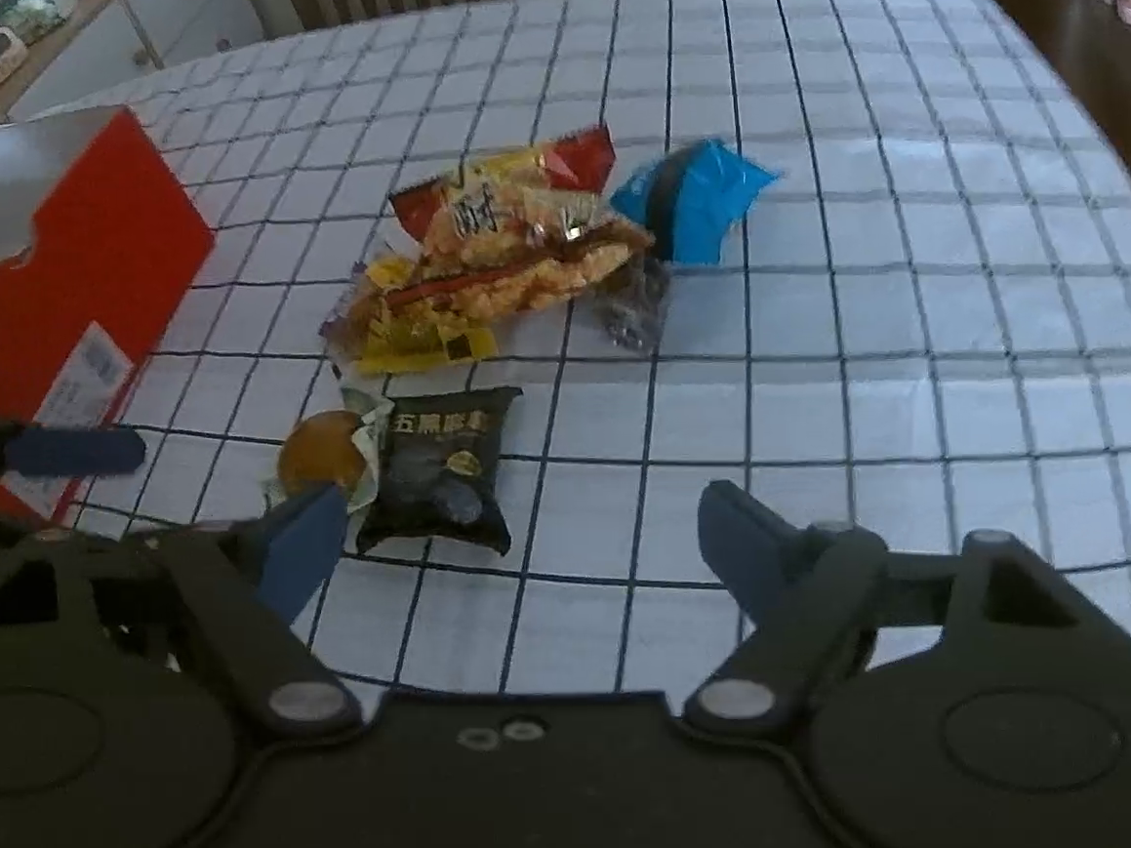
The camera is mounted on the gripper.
Query: Suppose the image is a map with north at the bottom. Is the blue packet near 688,210 north of the wrapped bun?
Result: No
Query: With x increasing toward the image's left edge, which of the wrapped bun or the blue packet near 688,210 has the larger x?
Result: The wrapped bun
Query: From the camera's view, is it untrue that the black packet near 439,473 is not to the right of the blue packet near 688,210?
Result: No
